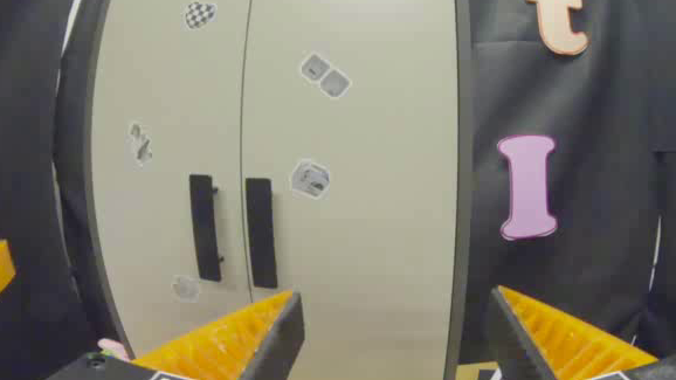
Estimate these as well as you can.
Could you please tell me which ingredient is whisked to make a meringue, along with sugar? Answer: Egg whites
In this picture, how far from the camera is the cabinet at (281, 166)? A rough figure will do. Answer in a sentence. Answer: That's 430 millimetres.
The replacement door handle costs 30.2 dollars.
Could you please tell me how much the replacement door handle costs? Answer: The replacement door handle costs 30.2 dollars.
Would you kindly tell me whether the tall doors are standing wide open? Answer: No, the doors appear to be closed.
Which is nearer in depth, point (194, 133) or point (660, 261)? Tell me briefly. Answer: Closer: point (194, 133)
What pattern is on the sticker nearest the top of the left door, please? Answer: A black and white check
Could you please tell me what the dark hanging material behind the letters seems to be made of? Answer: It seems to be made of fabric.
